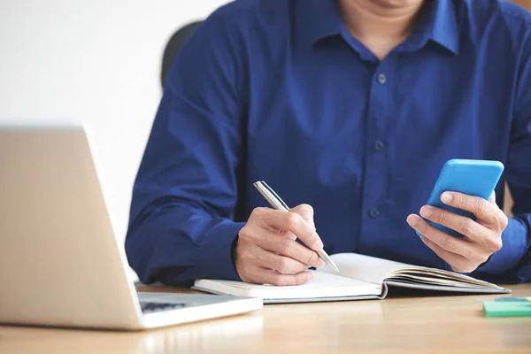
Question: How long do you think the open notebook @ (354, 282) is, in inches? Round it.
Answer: around 11 in

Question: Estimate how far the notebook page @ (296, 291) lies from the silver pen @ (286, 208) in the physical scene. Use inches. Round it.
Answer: around 4 in

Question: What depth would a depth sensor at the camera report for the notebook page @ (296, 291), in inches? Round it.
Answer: around 43 in

